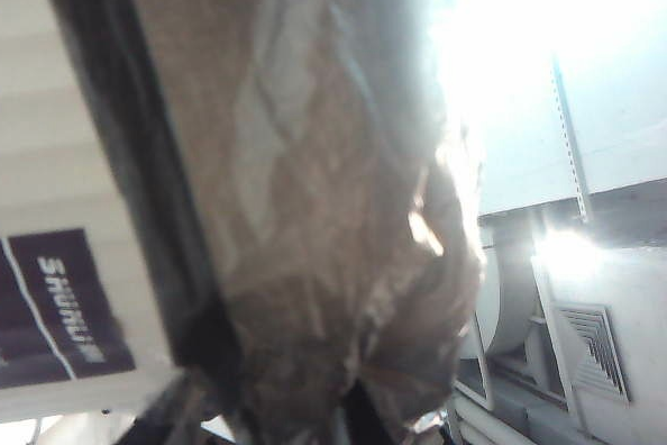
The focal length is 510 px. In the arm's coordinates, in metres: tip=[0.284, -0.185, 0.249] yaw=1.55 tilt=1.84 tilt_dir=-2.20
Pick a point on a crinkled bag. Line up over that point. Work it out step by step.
Crinkled bag: pixel (308, 188)
Where the gripper would land: (267, 381)
Error right in the image ≈ -0.025 m, after correcting for the viewing angle (in raw pixels, the point is right of the landing spot)
Error up in the image ≈ -0.024 m, after correcting for the viewing angle (in raw pixels, the point is above the landing spot)
Image right, in the arm's axes = (cos(yaw), sin(yaw)) = (cos(1.55), sin(1.55)) = (0.021, 1.000)
Image up, in the arm's axes = (-sin(yaw), cos(yaw)) = (-1.000, 0.021)
Move = error right × image right + error up × image up = -0.025 × (0.021, 1.000) + (-0.024) × (-1.000, 0.021) = (0.023, -0.026) m
Goal = tip + move = (0.284, -0.185) + (0.023, -0.026) = (0.307, -0.211) m
Distance to move = √(0.023² + (-0.026)²) = 0.035 m
Lined up before moving (within 0.02 m)? 0.035 ≥ 0.02, so no
